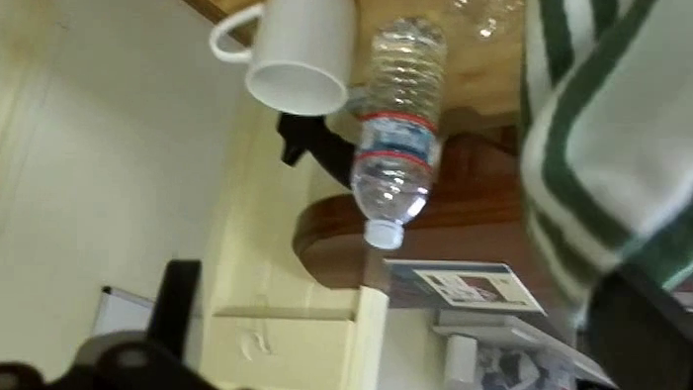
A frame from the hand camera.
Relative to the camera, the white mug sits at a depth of 21.5 in.
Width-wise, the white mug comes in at 4.3 in.
